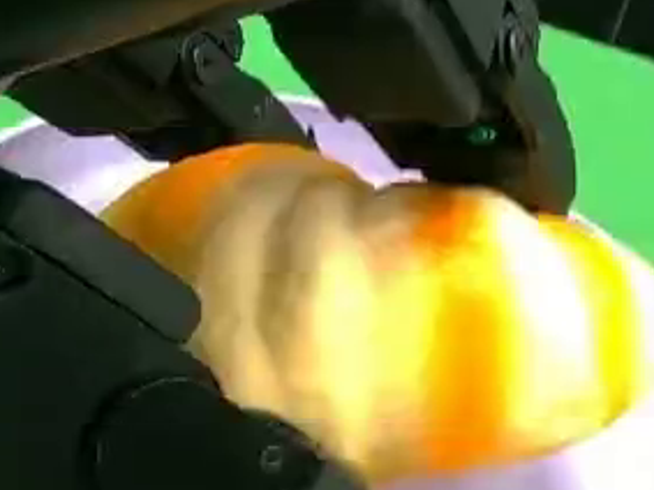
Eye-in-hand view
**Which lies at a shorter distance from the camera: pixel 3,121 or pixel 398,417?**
Closer: pixel 398,417

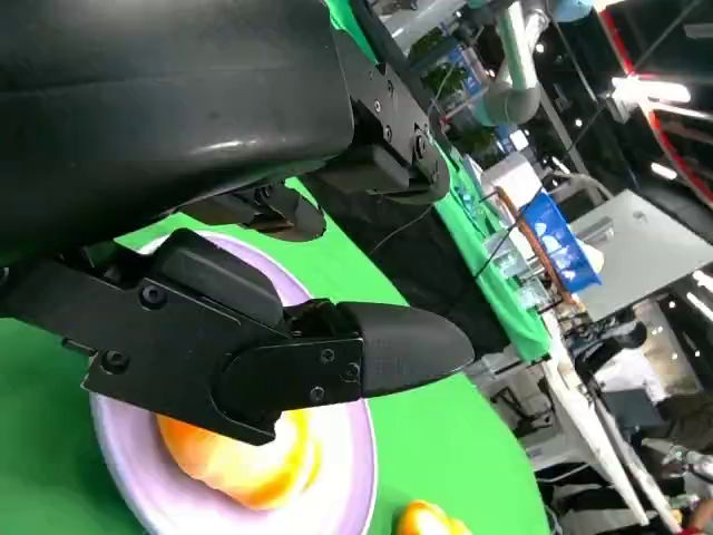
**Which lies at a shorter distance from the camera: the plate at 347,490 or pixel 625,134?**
Closer: the plate at 347,490

